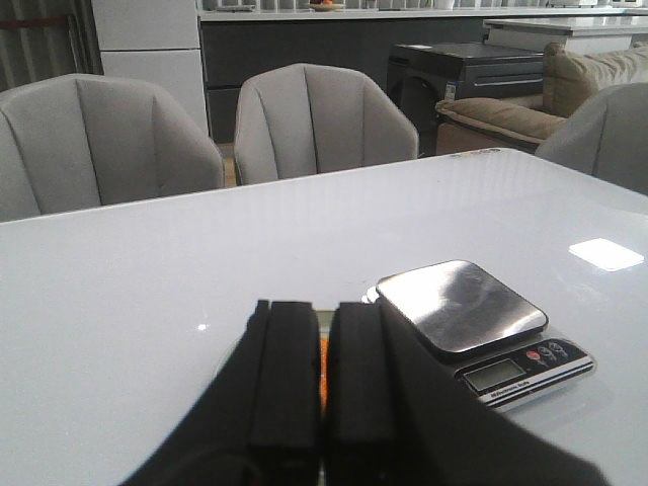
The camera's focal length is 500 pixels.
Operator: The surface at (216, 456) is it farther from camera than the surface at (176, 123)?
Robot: No.
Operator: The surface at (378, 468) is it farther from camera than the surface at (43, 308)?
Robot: No.
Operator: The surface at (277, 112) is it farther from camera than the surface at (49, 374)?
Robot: Yes.
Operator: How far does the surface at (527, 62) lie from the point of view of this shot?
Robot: About 206.3 cm.
